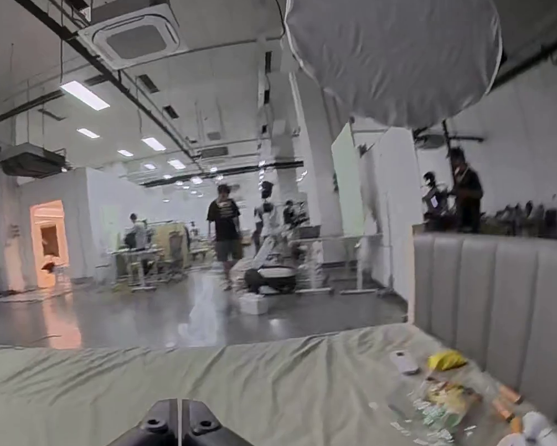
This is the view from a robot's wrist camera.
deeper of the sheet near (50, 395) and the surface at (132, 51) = The surface at (132, 51)
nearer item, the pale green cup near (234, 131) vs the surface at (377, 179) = Pale green cup not visible
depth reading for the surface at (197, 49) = 494cm
